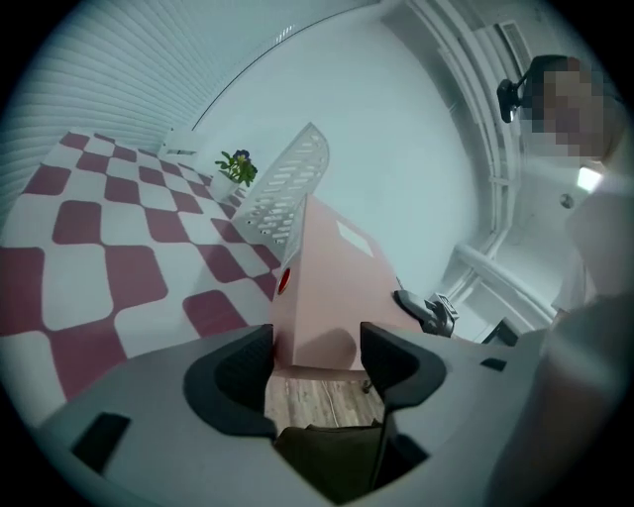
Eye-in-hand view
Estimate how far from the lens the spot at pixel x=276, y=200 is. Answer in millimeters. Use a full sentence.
Along the camera's viewing axis, the spot at pixel x=276, y=200 is 360 millimetres out.
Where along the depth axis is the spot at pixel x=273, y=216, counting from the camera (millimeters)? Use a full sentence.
Measured from the camera, the spot at pixel x=273, y=216 is 381 millimetres away.
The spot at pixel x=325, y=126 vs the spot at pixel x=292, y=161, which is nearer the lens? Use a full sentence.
Comparing the spot at pixel x=325, y=126 and the spot at pixel x=292, y=161, the smaller distance from the camera belongs to the spot at pixel x=292, y=161.
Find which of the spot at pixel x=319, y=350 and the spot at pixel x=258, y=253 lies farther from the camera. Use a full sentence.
Of the two, the spot at pixel x=319, y=350 and the spot at pixel x=258, y=253, the farther is the spot at pixel x=258, y=253.
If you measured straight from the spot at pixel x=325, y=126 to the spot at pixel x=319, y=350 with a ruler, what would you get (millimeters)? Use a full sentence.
The direct distance between the spot at pixel x=325, y=126 and the spot at pixel x=319, y=350 works out to 1168 millimetres.
